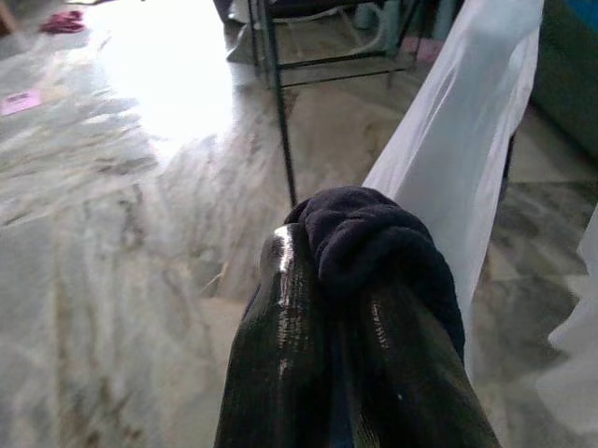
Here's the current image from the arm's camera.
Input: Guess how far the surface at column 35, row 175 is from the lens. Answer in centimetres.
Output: Looks like 106.8 cm.
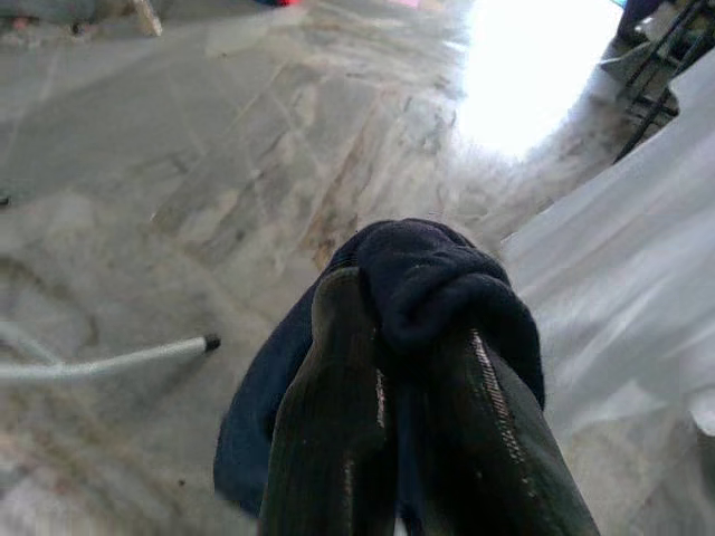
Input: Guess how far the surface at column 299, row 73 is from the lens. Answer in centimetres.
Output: Looks like 128.0 cm.
